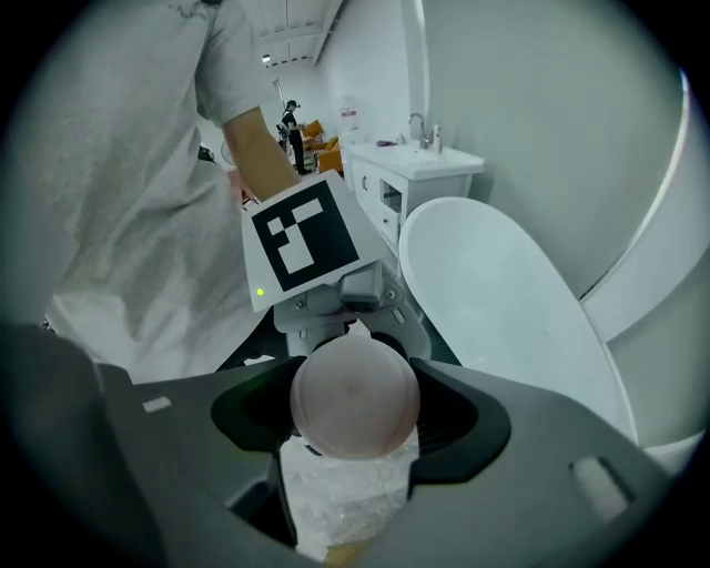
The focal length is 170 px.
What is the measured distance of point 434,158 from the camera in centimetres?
78.4

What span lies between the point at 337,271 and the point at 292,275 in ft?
0.085

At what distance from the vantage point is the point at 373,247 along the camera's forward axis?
90 millimetres

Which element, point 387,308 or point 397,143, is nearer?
point 387,308

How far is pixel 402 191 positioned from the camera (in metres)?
0.782

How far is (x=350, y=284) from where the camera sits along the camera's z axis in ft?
0.305

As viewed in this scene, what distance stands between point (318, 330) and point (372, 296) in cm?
5.7

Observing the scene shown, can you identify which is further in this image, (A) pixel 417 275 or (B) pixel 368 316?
(A) pixel 417 275

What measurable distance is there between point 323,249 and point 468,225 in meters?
0.859

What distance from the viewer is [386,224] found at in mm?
1124

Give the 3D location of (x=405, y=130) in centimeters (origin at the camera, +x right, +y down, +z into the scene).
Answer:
(42.7, -126.8, 113.3)

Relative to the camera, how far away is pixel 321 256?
0.089m

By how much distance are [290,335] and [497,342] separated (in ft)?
3.226

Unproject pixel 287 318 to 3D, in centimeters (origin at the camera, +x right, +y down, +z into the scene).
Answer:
(-5.4, 3.3, 12.6)

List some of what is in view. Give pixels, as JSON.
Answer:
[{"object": "cap", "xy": [356, 398]}]

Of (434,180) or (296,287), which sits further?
(434,180)

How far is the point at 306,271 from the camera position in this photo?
90mm

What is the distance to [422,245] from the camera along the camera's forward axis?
637 millimetres
